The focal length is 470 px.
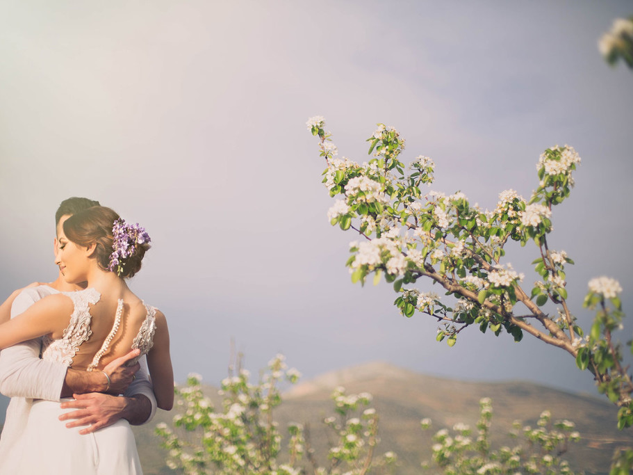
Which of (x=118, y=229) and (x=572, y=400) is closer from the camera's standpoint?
(x=118, y=229)

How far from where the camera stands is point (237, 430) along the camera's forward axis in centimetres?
415

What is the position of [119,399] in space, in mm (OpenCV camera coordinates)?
(-813, 669, 1931)

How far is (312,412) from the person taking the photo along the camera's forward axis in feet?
27.2

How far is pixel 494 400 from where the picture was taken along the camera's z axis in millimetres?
9353

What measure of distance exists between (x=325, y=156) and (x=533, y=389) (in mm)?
8976

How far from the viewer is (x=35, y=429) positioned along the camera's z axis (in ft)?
5.95

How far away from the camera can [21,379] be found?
172 centimetres

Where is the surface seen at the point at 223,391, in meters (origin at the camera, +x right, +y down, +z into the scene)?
(-0.95, 1.56, 4.76)

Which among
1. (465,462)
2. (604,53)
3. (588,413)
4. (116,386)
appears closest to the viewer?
(604,53)

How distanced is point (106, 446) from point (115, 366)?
0.31 m

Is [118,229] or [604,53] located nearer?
[604,53]

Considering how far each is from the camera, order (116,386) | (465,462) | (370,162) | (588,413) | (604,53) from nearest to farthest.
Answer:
(604,53) → (116,386) → (370,162) → (465,462) → (588,413)

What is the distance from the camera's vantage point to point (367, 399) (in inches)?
183

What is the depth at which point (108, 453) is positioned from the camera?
1866 millimetres

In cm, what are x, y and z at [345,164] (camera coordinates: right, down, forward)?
(15, -38, 243)

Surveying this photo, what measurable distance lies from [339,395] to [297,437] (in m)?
0.63

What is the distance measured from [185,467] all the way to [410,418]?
4.39 m

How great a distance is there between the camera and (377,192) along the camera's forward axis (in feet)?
6.80

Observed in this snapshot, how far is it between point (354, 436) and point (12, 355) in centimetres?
345

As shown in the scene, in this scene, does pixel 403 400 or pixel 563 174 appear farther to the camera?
pixel 403 400

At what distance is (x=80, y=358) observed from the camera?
1.90 m

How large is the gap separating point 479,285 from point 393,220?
49 centimetres
